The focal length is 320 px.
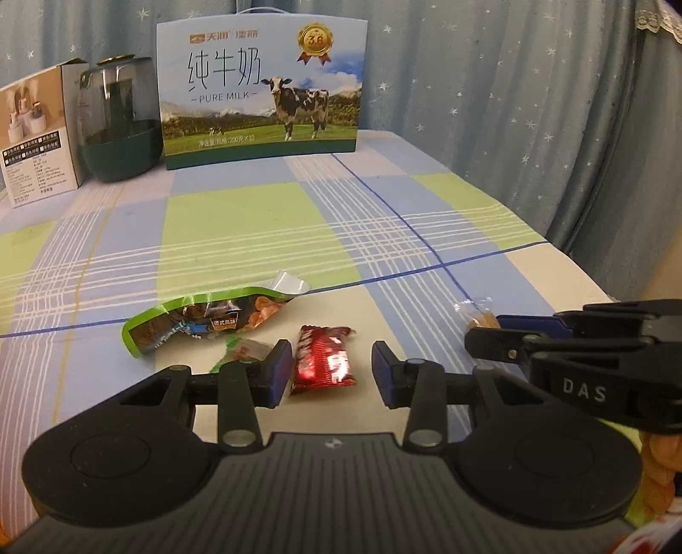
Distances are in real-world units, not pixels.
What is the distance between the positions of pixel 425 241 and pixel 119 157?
378 millimetres

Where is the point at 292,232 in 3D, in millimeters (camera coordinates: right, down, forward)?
(-35, -33, 273)

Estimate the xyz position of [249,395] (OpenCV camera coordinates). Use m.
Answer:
(-0.022, 0.033, 0.079)

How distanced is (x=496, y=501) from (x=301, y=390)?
0.417 feet

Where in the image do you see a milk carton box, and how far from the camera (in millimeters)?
(260, 89), 352 millimeters

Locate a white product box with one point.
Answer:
(36, 136)

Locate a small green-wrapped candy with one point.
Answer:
(243,352)

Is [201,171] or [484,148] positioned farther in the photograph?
[484,148]

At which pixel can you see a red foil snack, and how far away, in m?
(324,360), 0.154 m

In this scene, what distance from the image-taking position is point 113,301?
0.624 feet

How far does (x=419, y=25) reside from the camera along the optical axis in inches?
20.21

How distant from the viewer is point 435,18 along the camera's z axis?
1.656 feet

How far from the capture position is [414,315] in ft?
0.689

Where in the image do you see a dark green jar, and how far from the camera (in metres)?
(117, 123), 0.304 metres

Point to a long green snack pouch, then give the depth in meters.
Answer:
(205, 320), 0.166 meters

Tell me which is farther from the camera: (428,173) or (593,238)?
(593,238)

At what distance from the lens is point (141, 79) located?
297 mm

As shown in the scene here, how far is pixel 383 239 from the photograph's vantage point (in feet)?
0.900

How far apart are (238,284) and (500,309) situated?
196mm

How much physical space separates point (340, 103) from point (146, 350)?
15.30 inches

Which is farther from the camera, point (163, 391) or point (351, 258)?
point (351, 258)

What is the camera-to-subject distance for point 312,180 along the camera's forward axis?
361 mm

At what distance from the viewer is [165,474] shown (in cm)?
4.5
